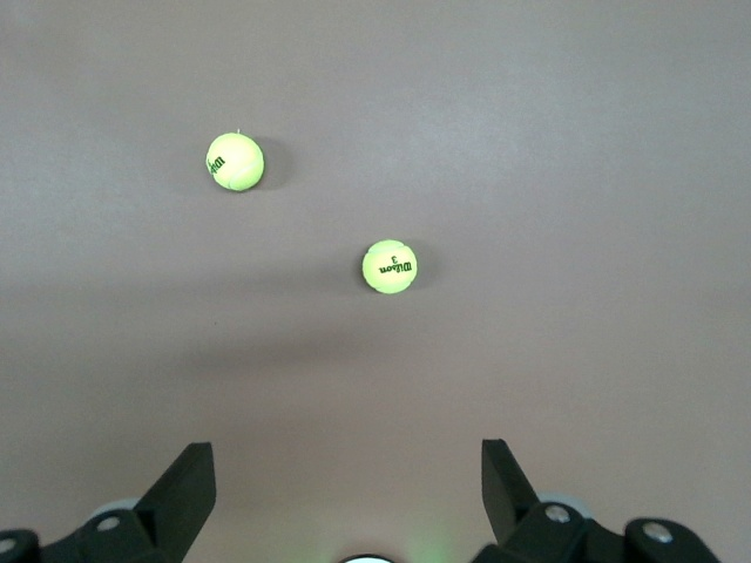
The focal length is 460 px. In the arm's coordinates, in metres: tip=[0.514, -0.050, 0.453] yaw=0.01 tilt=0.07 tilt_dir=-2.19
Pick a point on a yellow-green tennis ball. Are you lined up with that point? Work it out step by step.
Yellow-green tennis ball: at (390, 263)
Spot straight below the gripper: (379, 275)
Error right in the image: about 0.012 m
Error up in the image: about 0.016 m
Image right, in the arm's axes = (cos(yaw), sin(yaw)) = (cos(0.01), sin(0.01)) = (1.000, 0.010)
Image up, in the arm's axes = (-sin(yaw), cos(yaw)) = (-0.010, 1.000)
Move = error right * image right + error up * image up = 0.012 * (1.000, 0.010) + 0.016 * (-0.010, 1.000) = (0.012, 0.016) m
Target = tip + move = (0.514, -0.050) + (0.012, 0.016) = (0.526, -0.034) m
Distance to move = sqrt(0.012^2 + 0.016^2) = 0.02000 m
Lined up (within 0.02 m)? 0.02000 >= 0.02, so no
